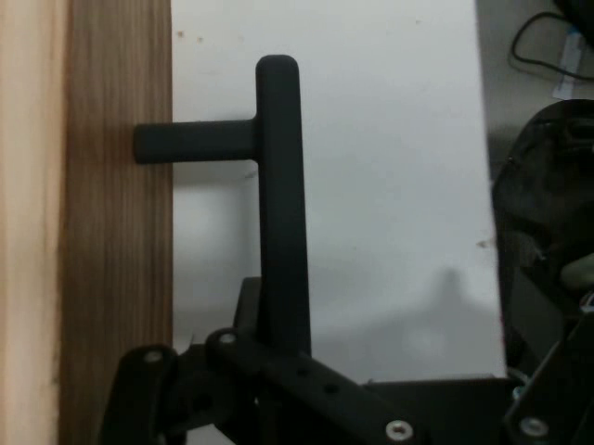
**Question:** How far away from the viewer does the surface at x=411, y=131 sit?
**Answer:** 251 mm

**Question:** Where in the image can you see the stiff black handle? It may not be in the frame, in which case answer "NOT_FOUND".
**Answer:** x=278, y=199

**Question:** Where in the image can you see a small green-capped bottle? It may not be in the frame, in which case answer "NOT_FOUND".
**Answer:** NOT_FOUND

